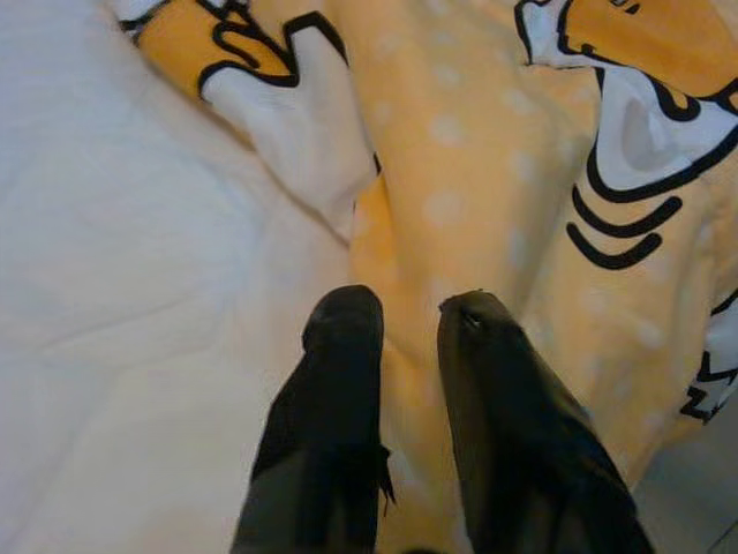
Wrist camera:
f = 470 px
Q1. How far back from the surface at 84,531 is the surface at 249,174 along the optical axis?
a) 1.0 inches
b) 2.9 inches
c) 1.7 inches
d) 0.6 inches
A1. b

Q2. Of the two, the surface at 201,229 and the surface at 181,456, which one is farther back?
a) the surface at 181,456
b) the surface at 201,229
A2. b

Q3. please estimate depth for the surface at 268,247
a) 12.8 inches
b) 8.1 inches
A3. b

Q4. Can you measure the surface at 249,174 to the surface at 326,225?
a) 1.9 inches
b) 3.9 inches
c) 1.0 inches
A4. a

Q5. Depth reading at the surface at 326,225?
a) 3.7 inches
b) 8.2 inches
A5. b

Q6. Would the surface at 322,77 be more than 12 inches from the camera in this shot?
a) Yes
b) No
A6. b

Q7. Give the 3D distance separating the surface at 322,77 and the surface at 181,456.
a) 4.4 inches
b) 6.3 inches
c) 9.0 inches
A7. b

